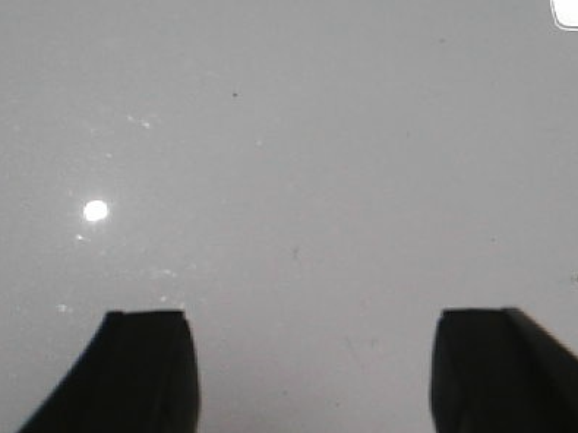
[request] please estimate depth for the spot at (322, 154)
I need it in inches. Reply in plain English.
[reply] The spot at (322, 154) sits 16.7 inches from the camera.
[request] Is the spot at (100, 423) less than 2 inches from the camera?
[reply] No.
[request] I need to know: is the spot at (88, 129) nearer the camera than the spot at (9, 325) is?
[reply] No.
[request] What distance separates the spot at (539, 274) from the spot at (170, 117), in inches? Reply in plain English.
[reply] The segment joining the spot at (539, 274) and the spot at (170, 117) has a length of 9.1 inches.
